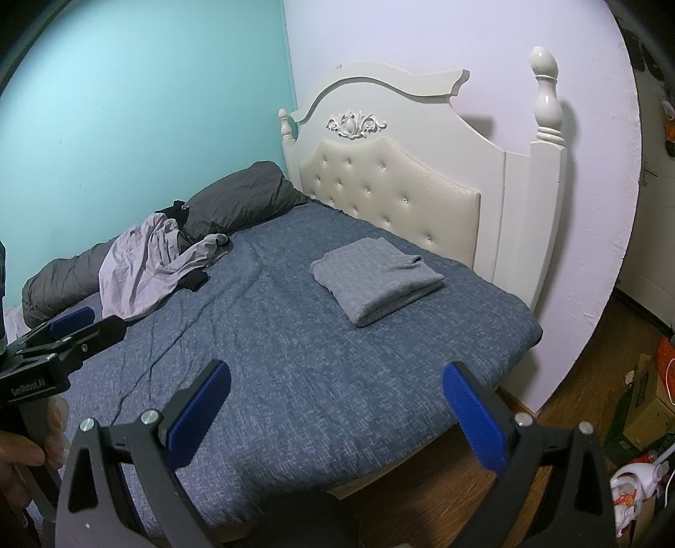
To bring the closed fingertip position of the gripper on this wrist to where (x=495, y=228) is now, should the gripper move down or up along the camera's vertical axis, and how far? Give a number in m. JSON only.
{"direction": "up", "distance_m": 0.181}

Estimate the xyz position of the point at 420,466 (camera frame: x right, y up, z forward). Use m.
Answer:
(0.277, -0.588, 0.680)

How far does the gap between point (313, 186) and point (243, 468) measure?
1230 mm

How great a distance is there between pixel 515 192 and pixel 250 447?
693 millimetres

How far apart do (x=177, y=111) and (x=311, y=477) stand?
1615mm

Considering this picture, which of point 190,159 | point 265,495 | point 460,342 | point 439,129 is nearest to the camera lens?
point 265,495

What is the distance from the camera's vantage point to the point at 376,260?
66.1cm

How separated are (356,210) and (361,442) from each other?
86.4cm

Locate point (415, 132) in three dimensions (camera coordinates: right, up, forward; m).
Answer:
(0.210, 0.423, 0.584)

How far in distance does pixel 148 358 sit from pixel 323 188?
3.260ft

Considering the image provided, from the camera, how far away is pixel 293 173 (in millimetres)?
1406

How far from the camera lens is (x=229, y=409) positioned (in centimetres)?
40.9

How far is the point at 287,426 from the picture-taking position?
370 millimetres

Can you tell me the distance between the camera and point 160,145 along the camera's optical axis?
991mm

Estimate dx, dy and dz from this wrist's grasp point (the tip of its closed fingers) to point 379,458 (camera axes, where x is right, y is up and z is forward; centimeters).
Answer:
(6.3, -21.7, 19.6)

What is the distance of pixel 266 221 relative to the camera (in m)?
1.19

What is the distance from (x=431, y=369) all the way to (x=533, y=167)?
0.43 meters

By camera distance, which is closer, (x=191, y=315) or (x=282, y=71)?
(x=191, y=315)

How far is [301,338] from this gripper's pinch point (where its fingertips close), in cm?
43.2

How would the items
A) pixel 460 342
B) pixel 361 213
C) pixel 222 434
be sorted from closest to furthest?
pixel 222 434 < pixel 460 342 < pixel 361 213

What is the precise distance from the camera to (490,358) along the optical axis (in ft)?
1.32

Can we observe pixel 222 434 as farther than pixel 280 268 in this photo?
No

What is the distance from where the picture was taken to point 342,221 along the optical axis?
3.303ft

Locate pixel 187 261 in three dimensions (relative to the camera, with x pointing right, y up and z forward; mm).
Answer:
(-577, 107, 872)

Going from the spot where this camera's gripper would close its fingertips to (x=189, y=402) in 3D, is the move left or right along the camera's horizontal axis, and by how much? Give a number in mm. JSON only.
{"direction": "left", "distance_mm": 52}

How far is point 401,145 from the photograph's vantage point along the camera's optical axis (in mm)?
652

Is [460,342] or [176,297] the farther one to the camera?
[176,297]
